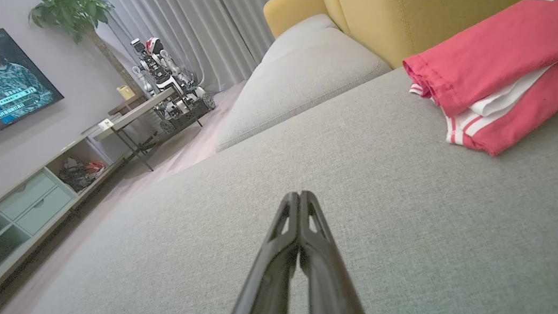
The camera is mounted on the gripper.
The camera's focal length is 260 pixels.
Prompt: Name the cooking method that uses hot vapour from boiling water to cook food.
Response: Steaming.

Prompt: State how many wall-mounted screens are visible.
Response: One.

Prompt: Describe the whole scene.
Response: The view is tilted and looks across a grey cushioned surface in a living room, with a gripper at the bottom and folded red and white fabric on the right. In the background there are grey curtains, a plant, a wall-mounted screen, a low cabinet and some robotic equipment near a table. Part of something yellow and upholstered shows at the top.

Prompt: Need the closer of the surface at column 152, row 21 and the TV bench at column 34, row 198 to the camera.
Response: the TV bench at column 34, row 198

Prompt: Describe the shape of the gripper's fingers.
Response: They are long and slender, tapering to narrow tips that meet.

